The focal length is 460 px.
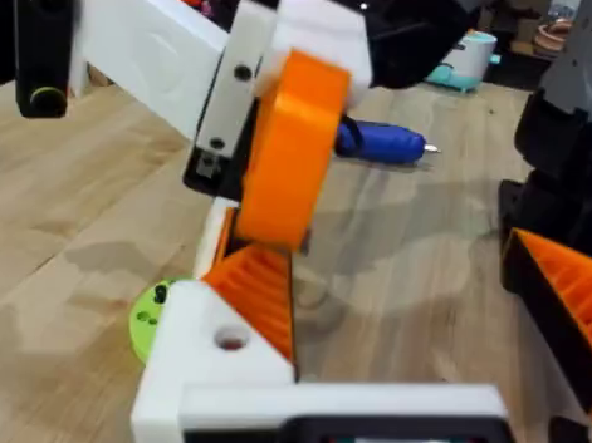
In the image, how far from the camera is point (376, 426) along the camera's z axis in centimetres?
9.8

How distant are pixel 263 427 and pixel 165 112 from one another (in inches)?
7.33

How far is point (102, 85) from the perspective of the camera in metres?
0.688

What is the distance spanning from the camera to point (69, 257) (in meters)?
0.394

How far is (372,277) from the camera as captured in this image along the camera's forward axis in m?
0.413

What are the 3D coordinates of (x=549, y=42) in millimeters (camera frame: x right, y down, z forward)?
(770, -545, 1398)

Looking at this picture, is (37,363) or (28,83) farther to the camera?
(37,363)

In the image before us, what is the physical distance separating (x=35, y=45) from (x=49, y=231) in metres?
0.215

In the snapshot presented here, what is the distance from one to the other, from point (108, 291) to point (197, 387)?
0.286 meters

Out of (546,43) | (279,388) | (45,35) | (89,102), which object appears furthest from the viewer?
(546,43)

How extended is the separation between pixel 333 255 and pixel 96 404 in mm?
233

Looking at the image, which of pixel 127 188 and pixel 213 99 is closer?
pixel 213 99

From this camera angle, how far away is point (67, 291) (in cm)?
36.3

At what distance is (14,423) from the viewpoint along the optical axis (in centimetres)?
27.7

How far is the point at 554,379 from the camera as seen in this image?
0.345 metres

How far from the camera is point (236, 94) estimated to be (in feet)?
0.705

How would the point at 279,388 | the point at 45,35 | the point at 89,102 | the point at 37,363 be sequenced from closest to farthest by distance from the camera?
the point at 279,388
the point at 45,35
the point at 37,363
the point at 89,102

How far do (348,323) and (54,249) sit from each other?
0.864 feet

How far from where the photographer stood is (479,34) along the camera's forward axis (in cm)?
79.9

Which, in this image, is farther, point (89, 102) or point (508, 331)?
point (89, 102)

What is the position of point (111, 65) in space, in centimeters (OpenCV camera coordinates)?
(-9.9, -8.4, 24.6)

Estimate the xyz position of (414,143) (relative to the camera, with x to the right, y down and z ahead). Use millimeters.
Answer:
(143, -94, 557)

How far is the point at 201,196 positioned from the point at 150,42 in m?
0.266
